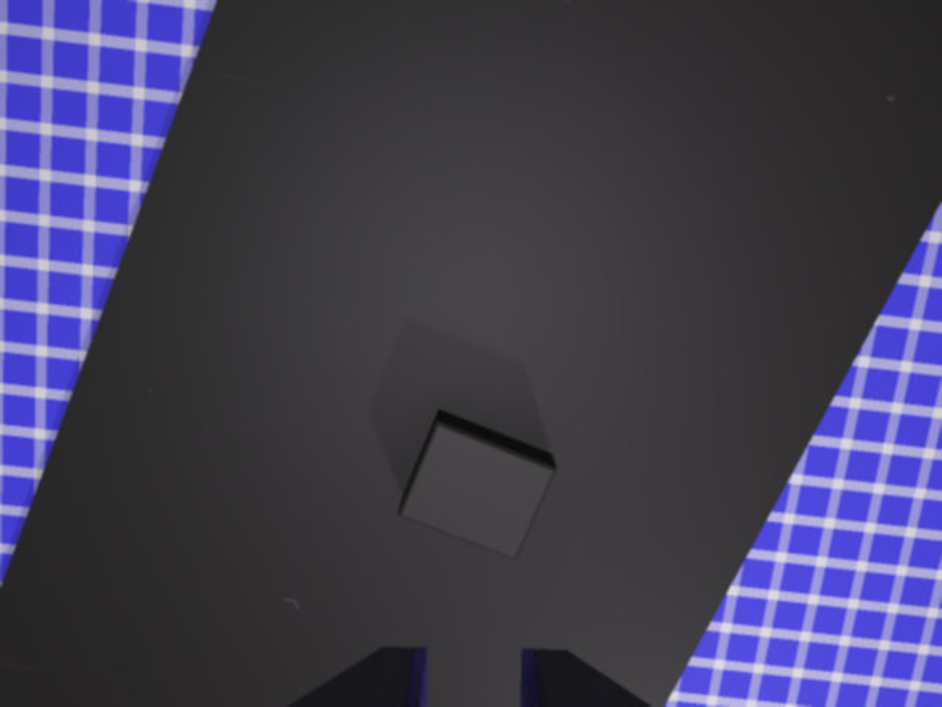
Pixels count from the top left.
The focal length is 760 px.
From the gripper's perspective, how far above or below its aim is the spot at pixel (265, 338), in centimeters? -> 3 centimetres up
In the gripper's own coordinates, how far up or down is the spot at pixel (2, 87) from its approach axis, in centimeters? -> 10 centimetres up
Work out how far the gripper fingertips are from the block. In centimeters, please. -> 10 centimetres
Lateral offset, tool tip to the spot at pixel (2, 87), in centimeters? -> 13 centimetres to the left
